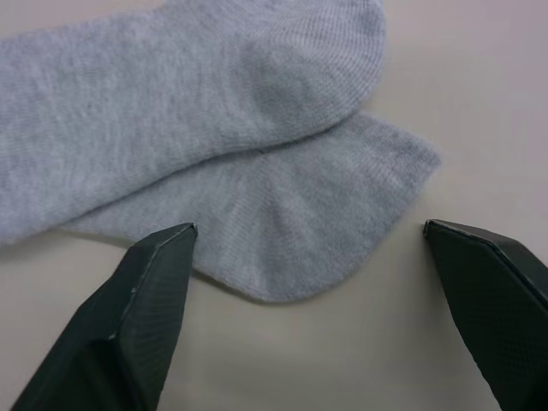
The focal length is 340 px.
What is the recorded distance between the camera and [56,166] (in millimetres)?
108

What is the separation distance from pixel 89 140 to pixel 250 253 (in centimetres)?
6.6

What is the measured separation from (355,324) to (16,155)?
117mm

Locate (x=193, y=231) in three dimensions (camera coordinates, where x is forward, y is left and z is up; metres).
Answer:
(0.096, 0.023, -0.008)

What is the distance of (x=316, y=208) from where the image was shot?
96 mm

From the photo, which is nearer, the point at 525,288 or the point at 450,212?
the point at 525,288

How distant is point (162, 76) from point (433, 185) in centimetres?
9.3

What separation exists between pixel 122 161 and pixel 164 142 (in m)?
0.015

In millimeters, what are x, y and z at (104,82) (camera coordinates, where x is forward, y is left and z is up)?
(116, 59, 43)

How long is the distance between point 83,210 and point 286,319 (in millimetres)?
71

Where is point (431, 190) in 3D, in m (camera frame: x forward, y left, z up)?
(0.094, -0.044, 0.004)

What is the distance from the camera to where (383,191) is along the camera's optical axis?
0.298 feet

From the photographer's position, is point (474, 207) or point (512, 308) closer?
point (512, 308)

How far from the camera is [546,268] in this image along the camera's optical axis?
0.065m

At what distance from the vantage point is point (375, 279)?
9.0 cm

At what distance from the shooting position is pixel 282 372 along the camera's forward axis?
0.286 ft

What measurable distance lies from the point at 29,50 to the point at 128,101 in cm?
4.4

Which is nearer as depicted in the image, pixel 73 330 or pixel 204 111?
pixel 73 330

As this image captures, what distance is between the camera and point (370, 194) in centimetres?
9.3

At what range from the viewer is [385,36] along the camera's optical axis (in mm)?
101

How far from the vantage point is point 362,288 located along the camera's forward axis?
9.0 centimetres
